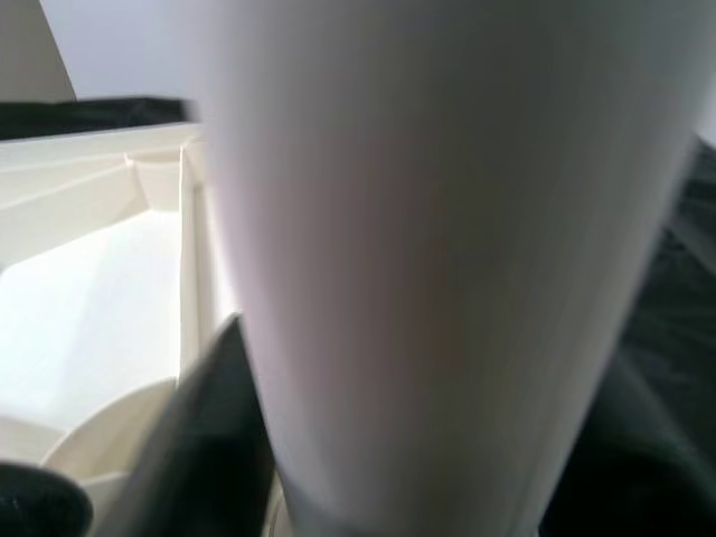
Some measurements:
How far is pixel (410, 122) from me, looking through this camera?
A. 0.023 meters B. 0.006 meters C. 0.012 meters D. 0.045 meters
D.
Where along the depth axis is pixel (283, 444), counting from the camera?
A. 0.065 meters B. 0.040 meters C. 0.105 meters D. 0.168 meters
A.
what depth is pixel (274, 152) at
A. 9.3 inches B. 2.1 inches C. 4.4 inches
B.
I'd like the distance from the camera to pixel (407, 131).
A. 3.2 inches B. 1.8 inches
B.
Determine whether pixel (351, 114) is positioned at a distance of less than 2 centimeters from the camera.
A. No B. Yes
A.
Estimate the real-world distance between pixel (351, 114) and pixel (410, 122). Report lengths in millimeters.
6 millimeters
